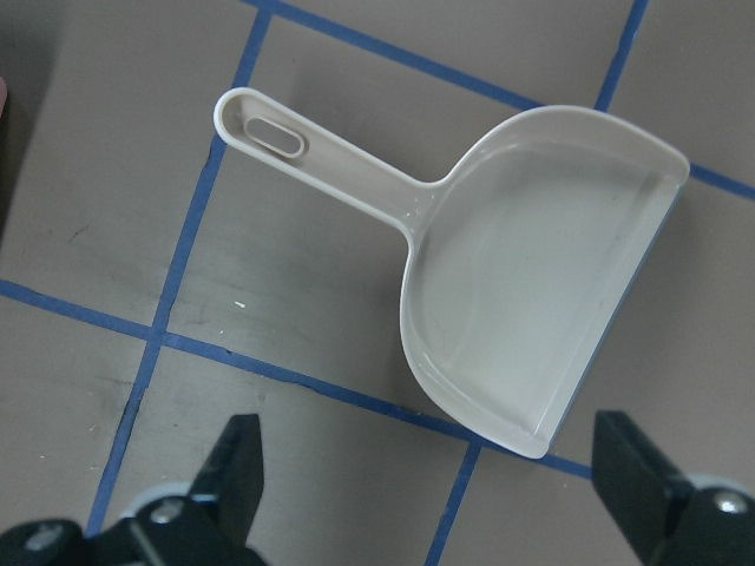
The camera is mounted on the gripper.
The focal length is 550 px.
<question>How far left/right, up/down and in/out from the fingertips is the dustpan handle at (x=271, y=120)? Answer in a sentence.</question>
<answer>Getting the fingertips onto the dustpan handle requires moving 3.0 in to the left, 3.7 in up and 6.4 in forward.</answer>
